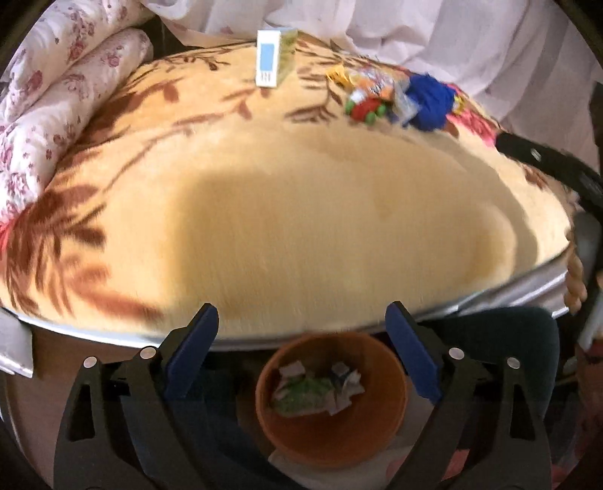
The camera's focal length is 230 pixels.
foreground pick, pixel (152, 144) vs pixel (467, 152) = pixel (152, 144)
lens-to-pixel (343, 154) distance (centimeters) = 18.4
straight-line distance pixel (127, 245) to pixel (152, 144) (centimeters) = 11.6
